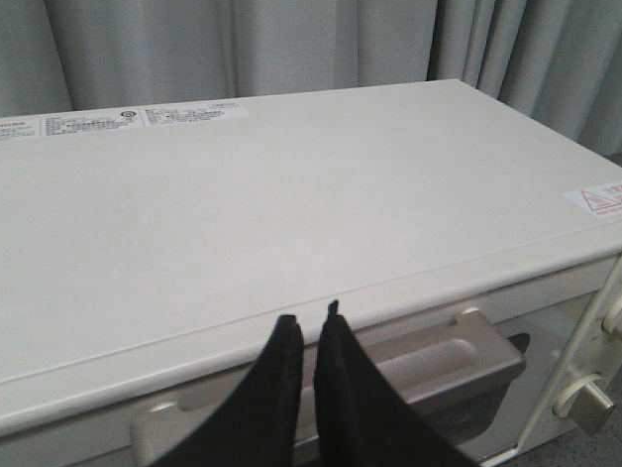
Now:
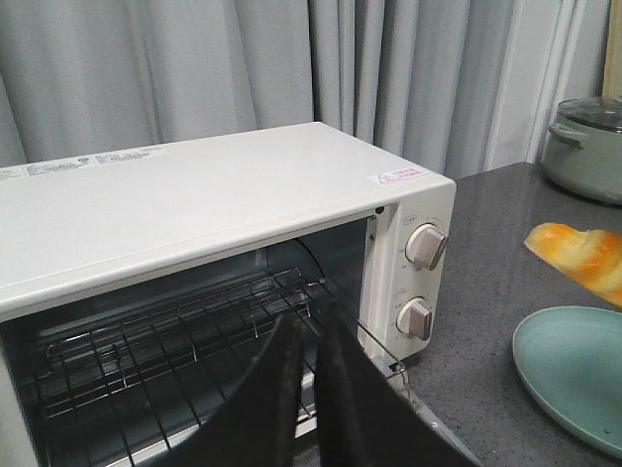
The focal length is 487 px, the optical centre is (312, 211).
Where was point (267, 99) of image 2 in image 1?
[375, 37]
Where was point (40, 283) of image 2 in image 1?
[1, 394]
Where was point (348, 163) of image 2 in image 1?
[520, 159]
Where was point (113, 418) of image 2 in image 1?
out of view
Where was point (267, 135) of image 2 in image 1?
[387, 96]
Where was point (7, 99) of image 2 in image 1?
[44, 11]
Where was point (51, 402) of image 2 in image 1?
hidden
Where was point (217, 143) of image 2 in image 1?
[316, 103]
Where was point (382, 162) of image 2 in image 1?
[577, 163]
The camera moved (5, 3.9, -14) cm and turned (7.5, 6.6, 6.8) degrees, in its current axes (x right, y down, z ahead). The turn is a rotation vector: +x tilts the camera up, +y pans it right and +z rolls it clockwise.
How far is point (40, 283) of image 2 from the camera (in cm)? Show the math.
Same point in image 1: (1, 394)
Lens distortion: small
With the camera's turn undone = (1, 394) rotated by (-7.5, -6.6, -6.8) degrees = (-78, 538)
Parallax in y = 538 - 283 = 255 px
Pixels from centre = 538 - 211 = 327 px
Depth = (focal length * move down - pixels from centre * move ahead) / parallax = (487 * 3.9 - 327 * (-14)) / 255 = (1899.3 - (-4578)) / 255 = 6477.3 / 255 = 25.4 cm
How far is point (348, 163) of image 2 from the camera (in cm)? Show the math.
Same point in image 1: (520, 159)
Lens distortion: small
With the camera's turn undone = (520, 159) rotated by (-7.5, -6.6, -6.8) degrees = (452, 204)
Parallax in x = 452 - 348 = 104 px
Pixels from centre = 452 - 312 = 140 px
Depth = (focal length * move right - pixels from centre * move ahead) / parallax = (487 * 5 - 140 * (-14)) / 104 = (2435 - (-1960)) / 104 = 4395 / 104 = 42.3 cm
